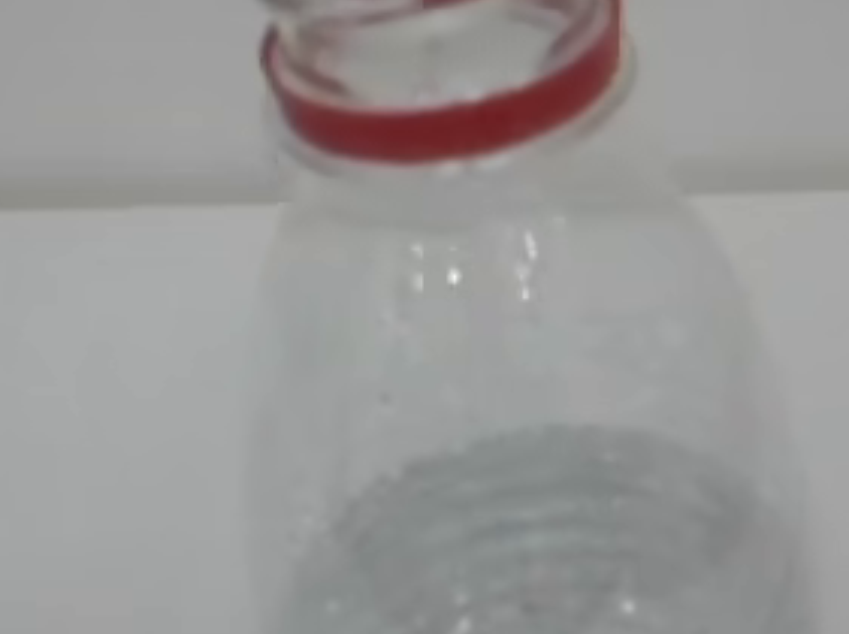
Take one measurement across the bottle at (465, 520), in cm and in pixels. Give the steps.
True size ≈ 14.1 cm
Opposite edges: (253, 551), (794, 474)
Size in the image = √((794 − 253)² + (551 − 474)²) = 546 px
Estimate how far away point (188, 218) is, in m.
0.522
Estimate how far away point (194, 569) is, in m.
0.385
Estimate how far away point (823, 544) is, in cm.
35.7
